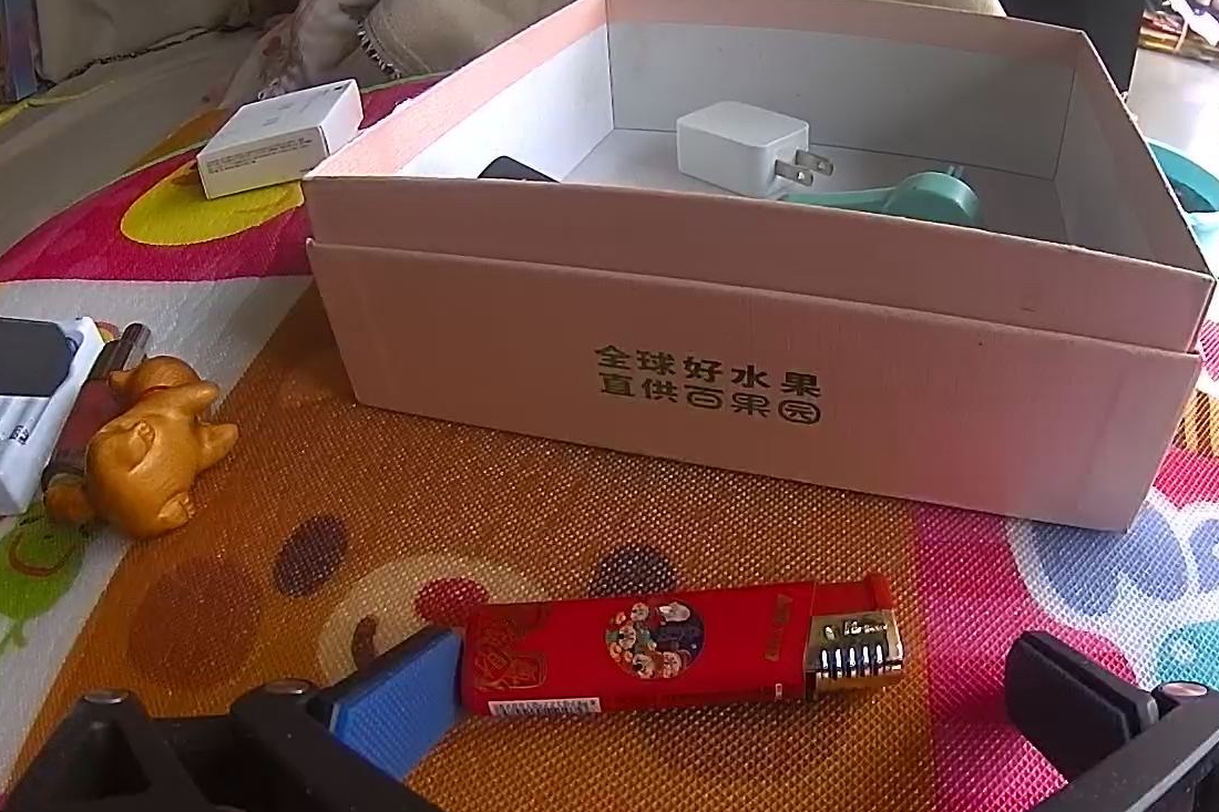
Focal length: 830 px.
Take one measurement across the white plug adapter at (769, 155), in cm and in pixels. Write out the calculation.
Real size: about 6.2 cm
Endpoints: (676, 132), (831, 171)
Apparent size = sqrt((831 - 676)^2 + (171 - 132)^2) = 160 px
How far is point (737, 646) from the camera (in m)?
0.139
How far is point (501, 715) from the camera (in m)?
0.134
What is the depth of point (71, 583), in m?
0.161
